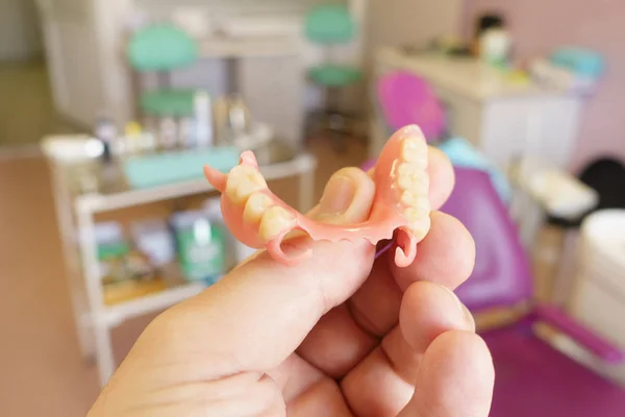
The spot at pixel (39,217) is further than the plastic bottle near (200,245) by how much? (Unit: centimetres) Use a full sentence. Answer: From the viewpoint, the spot at pixel (39,217) is farther than the plastic bottle near (200,245) by approximately 90cm.
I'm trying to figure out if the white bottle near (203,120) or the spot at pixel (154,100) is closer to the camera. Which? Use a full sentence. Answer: Looking at the white bottle near (203,120) and the spot at pixel (154,100), what sits nearer the lens is the white bottle near (203,120).
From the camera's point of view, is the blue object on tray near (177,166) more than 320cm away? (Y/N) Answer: N
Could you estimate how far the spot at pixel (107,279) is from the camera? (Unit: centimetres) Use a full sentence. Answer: The camera depth at the spot at pixel (107,279) is 212cm.
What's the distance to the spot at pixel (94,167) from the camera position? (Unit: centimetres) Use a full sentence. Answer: The spot at pixel (94,167) has a depth from the camera of 212cm.
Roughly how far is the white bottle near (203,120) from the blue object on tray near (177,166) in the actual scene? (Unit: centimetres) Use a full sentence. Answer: The blue object on tray near (177,166) lies at a distance from the white bottle near (203,120) of about 21cm.
